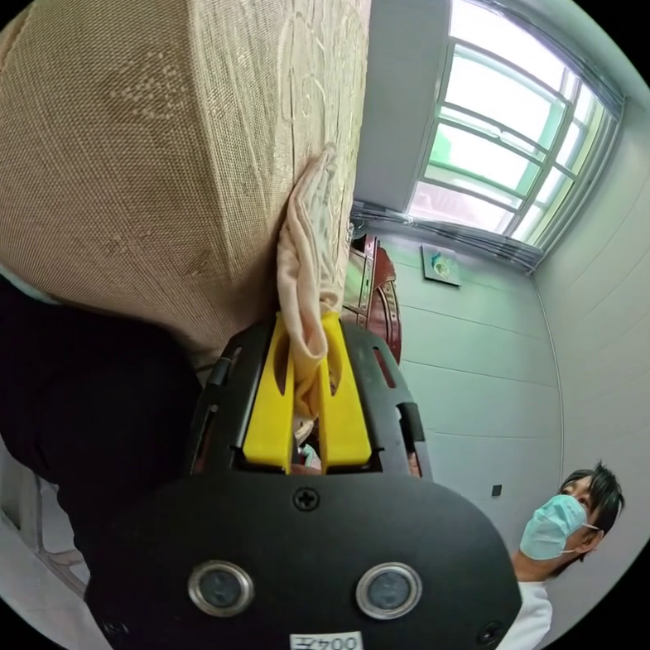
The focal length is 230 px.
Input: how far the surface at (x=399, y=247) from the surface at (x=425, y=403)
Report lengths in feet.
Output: About 6.7 feet
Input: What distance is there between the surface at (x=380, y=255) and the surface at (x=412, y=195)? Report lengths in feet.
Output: About 3.1 feet
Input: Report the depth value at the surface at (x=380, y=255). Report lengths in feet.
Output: About 9.3 feet
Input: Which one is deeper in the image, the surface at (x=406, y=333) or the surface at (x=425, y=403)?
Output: The surface at (x=406, y=333)
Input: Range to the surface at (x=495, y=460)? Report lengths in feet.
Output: About 6.1 feet
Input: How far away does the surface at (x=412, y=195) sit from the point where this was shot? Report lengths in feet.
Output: About 8.8 feet
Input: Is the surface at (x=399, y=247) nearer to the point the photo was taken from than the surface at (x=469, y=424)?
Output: No
